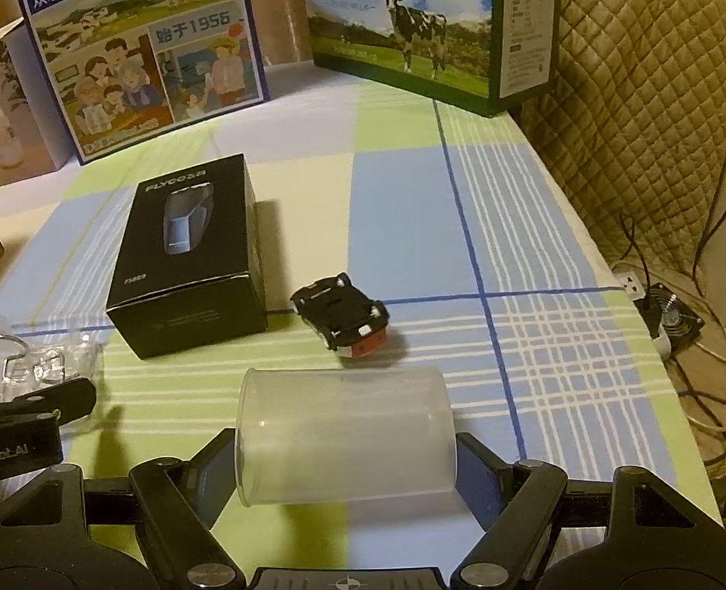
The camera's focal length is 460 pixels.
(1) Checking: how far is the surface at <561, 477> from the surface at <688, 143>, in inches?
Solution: Straight line: 29 inches.
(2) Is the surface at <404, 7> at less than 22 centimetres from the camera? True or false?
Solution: false
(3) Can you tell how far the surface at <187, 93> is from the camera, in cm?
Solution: Somewhere near 44 centimetres.
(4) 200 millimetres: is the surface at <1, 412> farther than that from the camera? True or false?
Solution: false
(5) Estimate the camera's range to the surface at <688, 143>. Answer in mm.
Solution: It's about 567 millimetres away.
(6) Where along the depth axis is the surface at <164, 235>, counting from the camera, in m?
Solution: About 0.25 metres.
